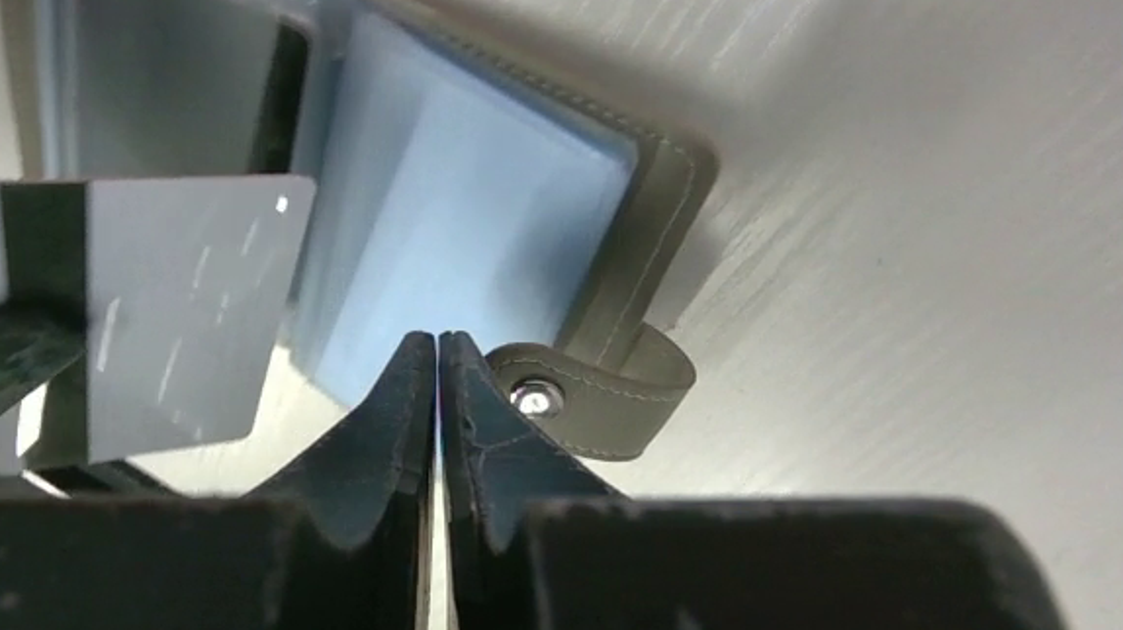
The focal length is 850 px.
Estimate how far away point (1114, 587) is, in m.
0.174
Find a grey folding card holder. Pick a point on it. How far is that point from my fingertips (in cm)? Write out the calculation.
Where the fingertips would meet: at (434, 347), depth ≈ 15.0 cm
Grey folding card holder: at (220, 53), depth ≈ 17.1 cm
Ahead = object depth - fingertip depth = 17.1 - 15.0 = 2.1 cm
Right of the fingertips ≈ -4.4 cm
Down from the fingertips ≈ -5.7 cm
Distance = √(ahead² + right² + down²) = √(2.1² + (-4.4)² + (-5.7)²) = 7.5 cm
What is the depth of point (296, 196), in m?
0.155
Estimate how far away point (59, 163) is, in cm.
20.4
